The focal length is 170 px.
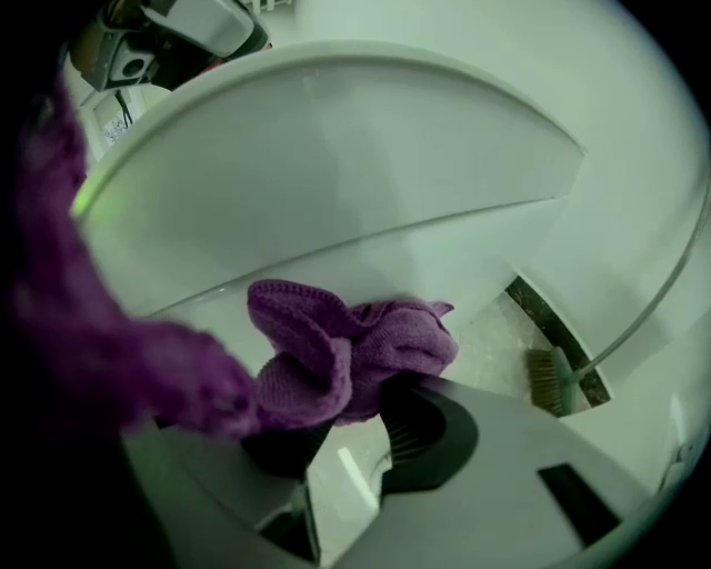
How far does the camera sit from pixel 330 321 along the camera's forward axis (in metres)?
0.098

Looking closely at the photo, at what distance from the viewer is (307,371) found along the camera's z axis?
0.087m

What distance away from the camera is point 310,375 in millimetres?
86
